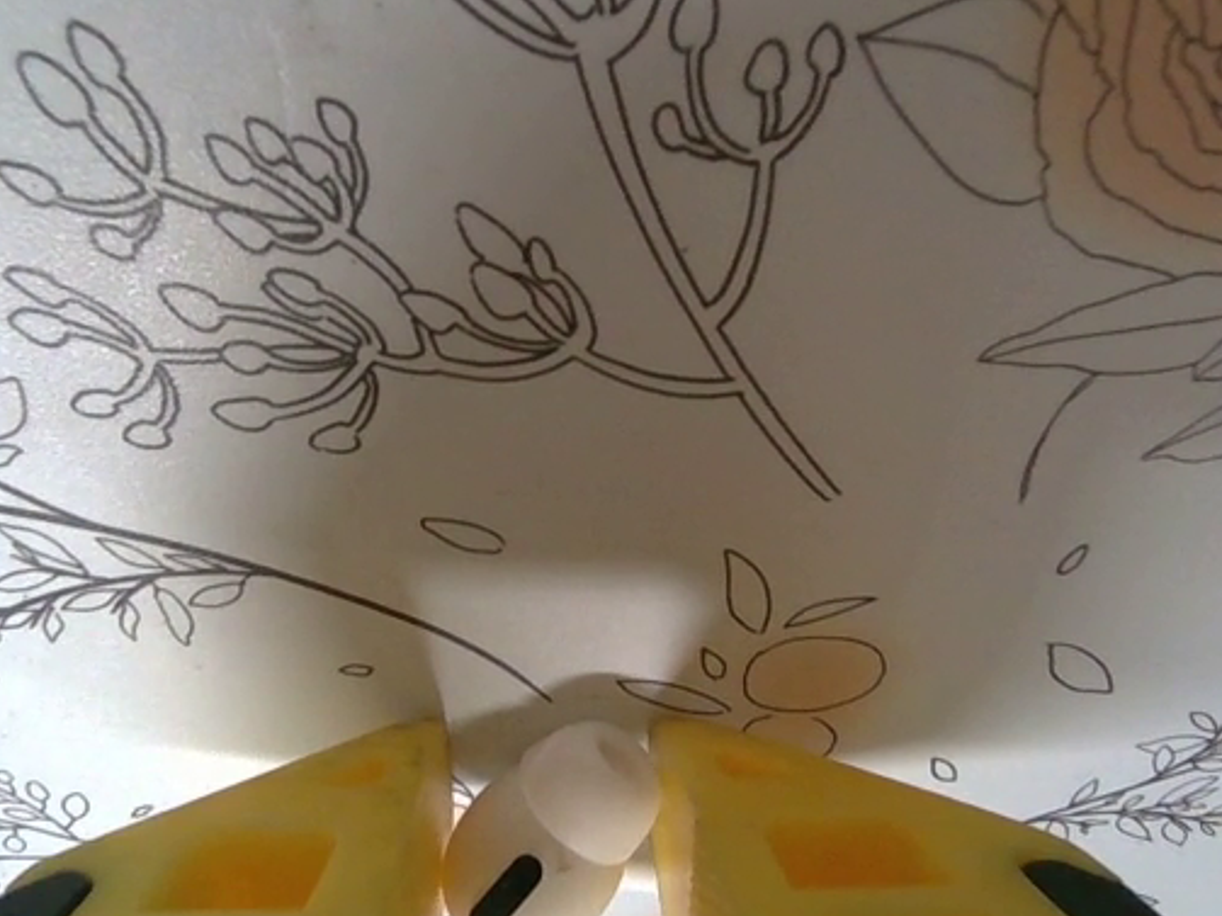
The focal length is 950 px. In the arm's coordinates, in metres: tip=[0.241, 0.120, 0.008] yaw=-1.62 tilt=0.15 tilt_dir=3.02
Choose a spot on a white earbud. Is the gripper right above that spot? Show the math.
White earbud: at (540, 851)
Spot straight below the gripper: (551, 764)
Error right in the picture ≈ -0.001 m
Error up in the picture ≈ 0.003 m
Picture right, in the arm's axes = (cos(yaw), sin(yaw)) = (cos(-1.62), sin(-1.62)) = (-0.049, -0.999)
Picture up, in the arm's axes = (-sin(yaw), cos(yaw)) = (0.999, -0.049)
Move = error right × picture right + error up × picture up = -0.001 × (-0.049, -0.999) + 0.003 × (0.999, -0.049) = (0.003, 0.001) m
Goal = tip + move = (0.241, 0.120) + (0.003, 0.001) = (0.244, 0.121) m
Length of the move = √(0.003² + 0.001²) = 0.003 m
Lined up (within 0.02 m)? 0.003 < 0.02, so yes
